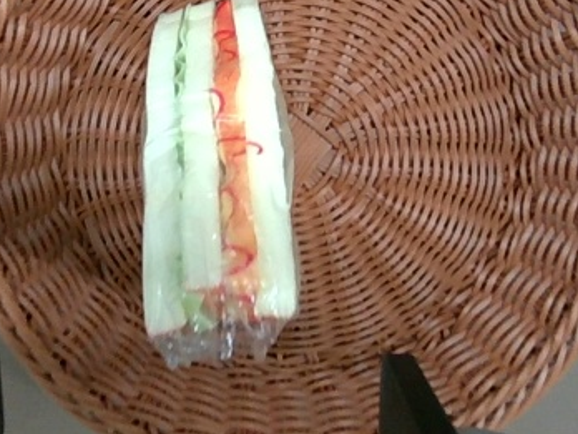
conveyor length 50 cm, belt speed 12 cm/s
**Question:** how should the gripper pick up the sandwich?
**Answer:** Gently by the sides, without squashing it.

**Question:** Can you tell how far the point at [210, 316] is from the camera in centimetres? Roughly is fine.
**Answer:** 20

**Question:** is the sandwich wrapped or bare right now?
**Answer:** It's wrapped in clear plastic.

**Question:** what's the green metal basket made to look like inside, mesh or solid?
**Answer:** The basket isn't green metal, it's brown and woven.

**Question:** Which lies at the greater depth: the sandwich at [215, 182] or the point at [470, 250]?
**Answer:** point at [470, 250]

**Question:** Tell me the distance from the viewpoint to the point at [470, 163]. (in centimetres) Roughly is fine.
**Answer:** 31

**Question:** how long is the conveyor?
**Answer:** 50 cm

